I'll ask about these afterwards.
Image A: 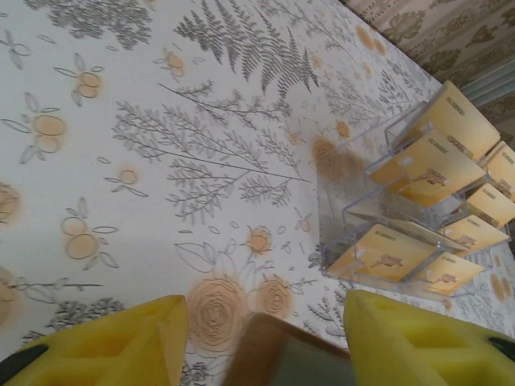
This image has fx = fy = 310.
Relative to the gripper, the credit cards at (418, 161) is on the right.
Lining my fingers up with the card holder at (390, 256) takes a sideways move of 0.098 m to the right.
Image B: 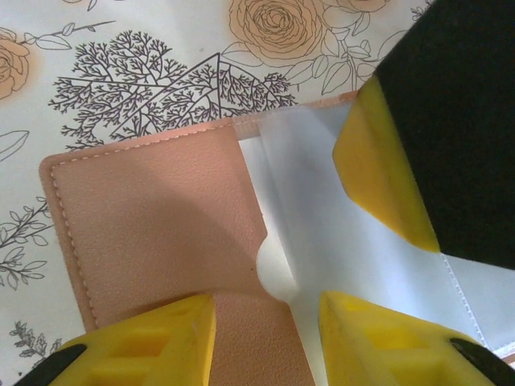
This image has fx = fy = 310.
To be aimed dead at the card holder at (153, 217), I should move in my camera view up.
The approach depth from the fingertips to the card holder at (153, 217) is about 0.020 m.
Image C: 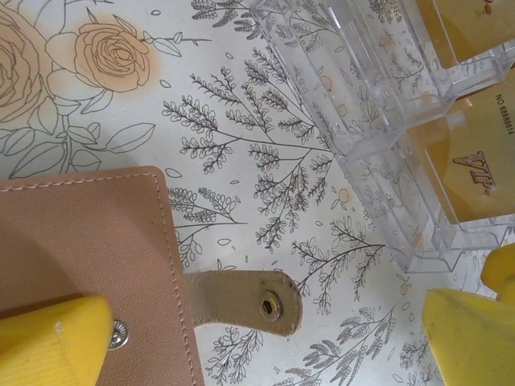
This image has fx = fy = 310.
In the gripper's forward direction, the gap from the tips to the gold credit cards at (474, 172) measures 0.107 m.
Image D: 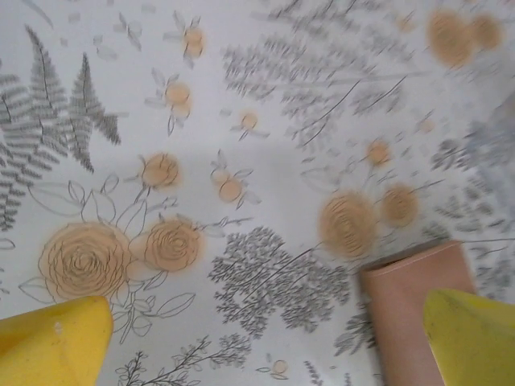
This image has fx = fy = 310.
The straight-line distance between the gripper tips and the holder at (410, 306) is 0.132 m.
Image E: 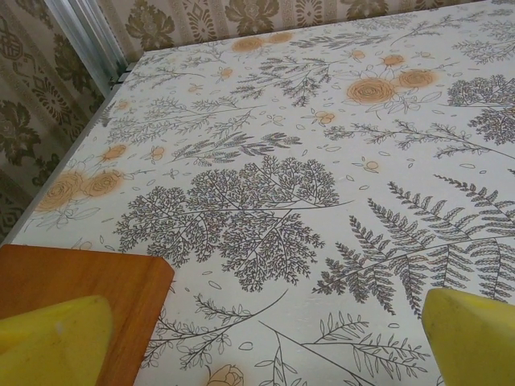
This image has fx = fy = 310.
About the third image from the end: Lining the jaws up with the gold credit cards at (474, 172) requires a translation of 0.129 m to the right and 0.001 m up.
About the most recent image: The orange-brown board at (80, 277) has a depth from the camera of 0.179 m.
